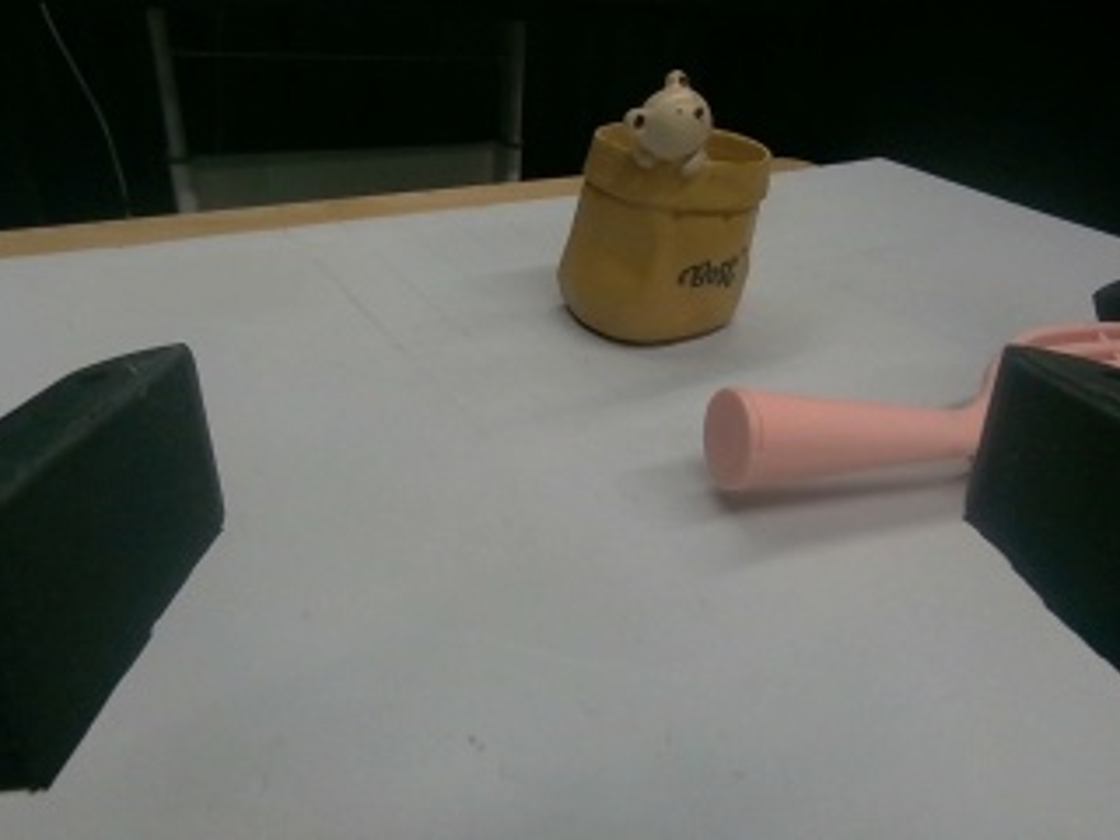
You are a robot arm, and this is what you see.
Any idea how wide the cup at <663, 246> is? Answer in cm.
7.5 cm

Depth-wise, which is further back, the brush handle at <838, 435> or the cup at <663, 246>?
The cup

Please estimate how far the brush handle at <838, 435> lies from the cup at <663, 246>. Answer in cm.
11.1 cm

